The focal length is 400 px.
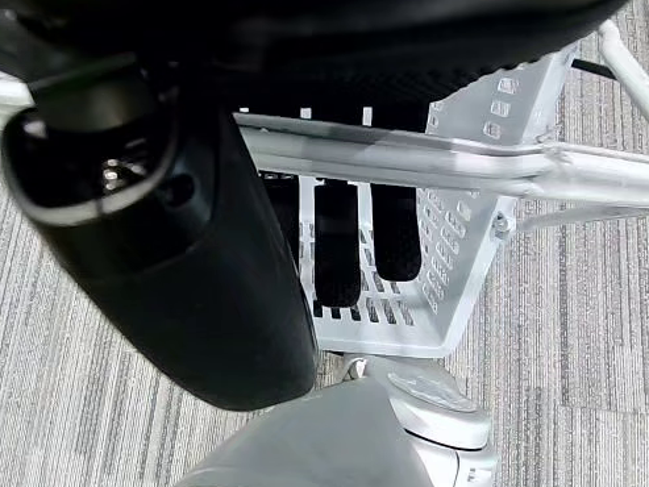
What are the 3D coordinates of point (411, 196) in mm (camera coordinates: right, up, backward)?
(32, 18, -148)

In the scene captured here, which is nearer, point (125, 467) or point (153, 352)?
point (153, 352)

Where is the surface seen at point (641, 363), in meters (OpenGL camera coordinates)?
(0.469, -0.178, -0.611)

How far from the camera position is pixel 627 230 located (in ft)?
2.119

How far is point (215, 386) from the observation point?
8.4 centimetres

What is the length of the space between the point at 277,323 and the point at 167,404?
64.2cm

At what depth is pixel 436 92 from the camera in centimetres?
7.6

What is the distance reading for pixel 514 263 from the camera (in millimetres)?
643

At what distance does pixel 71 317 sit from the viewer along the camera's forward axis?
2.151ft

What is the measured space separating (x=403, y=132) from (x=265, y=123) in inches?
1.41

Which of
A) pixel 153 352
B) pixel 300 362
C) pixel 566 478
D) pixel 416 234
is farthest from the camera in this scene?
pixel 566 478

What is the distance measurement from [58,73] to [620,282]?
0.767 metres

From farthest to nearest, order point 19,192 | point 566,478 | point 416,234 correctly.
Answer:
point 566,478 > point 416,234 > point 19,192

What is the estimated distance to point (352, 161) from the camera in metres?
0.104

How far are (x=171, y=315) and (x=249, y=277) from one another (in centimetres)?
1.4

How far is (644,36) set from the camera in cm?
70.7

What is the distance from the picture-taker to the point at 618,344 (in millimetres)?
617

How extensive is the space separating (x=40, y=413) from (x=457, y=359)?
66.7 cm

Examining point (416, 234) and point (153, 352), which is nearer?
point (153, 352)

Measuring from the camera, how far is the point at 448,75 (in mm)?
65

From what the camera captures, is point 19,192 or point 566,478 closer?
point 19,192

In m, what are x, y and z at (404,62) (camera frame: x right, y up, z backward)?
(0.011, 0.026, -0.056)
